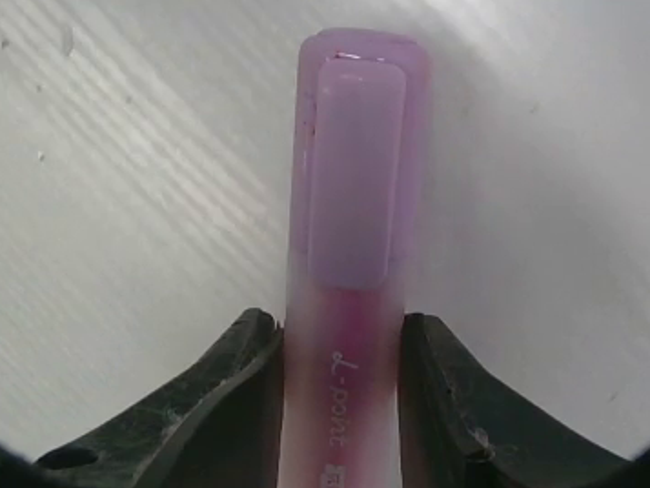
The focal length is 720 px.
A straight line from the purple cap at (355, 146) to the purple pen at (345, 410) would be 52 millimetres long.
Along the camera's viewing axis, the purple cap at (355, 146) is 122 millimetres out.
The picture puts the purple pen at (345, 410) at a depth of 140 millimetres.
